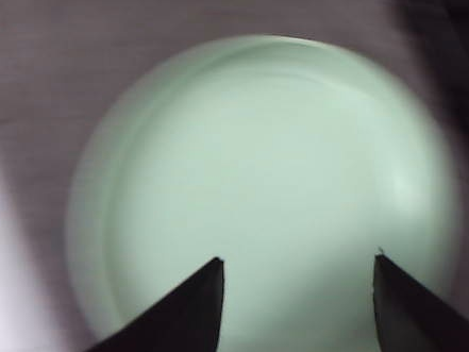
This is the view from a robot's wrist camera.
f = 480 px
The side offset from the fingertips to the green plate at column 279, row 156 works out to 0.5 inches to the left.
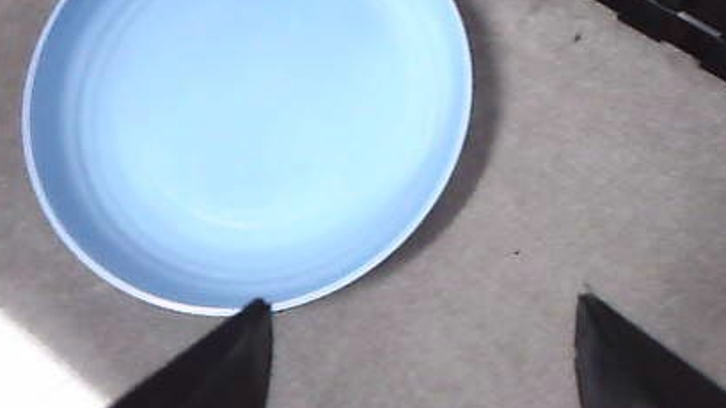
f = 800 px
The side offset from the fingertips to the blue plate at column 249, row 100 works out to 3.1 inches to the left.
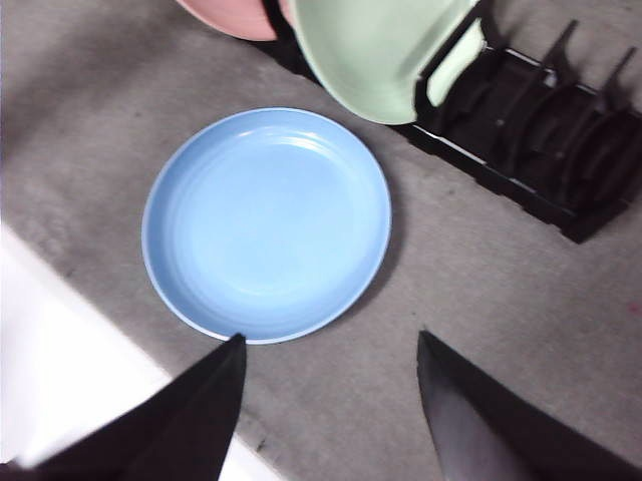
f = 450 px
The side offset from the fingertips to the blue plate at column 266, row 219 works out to 2.1 inches to the left.
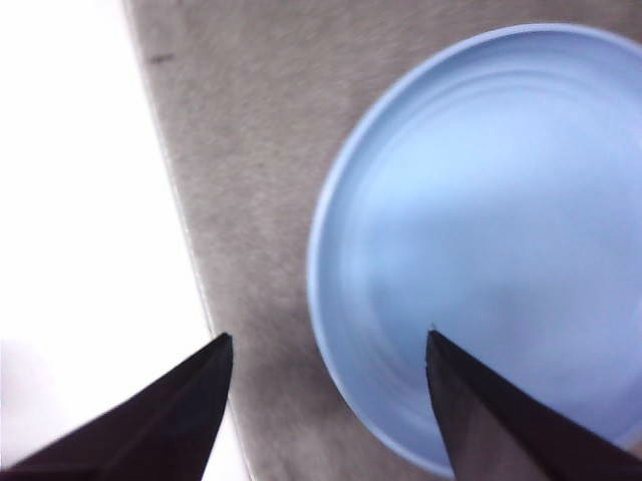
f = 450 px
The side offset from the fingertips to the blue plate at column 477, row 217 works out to 2.5 inches to the right.
